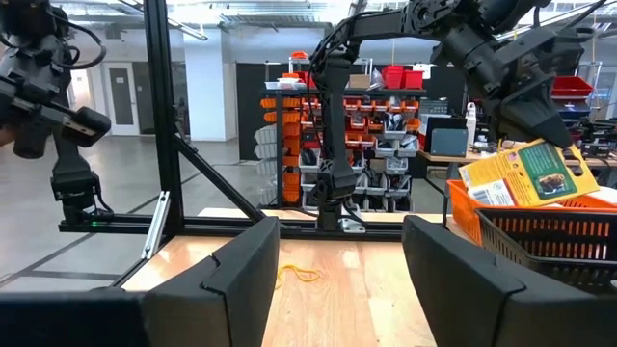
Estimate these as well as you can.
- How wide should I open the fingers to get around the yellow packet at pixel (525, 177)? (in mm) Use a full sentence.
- The real-world width of the yellow packet at pixel (525, 177) is close to 68 mm.
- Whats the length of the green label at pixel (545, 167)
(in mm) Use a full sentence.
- The actual length of the green label at pixel (545, 167) is close to 59 mm.
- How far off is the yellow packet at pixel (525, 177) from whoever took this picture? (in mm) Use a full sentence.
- From the lens, the yellow packet at pixel (525, 177) is about 353 mm away.
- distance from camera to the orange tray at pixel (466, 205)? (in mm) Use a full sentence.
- From where the picture was taken, the orange tray at pixel (466, 205) is about 384 mm away.
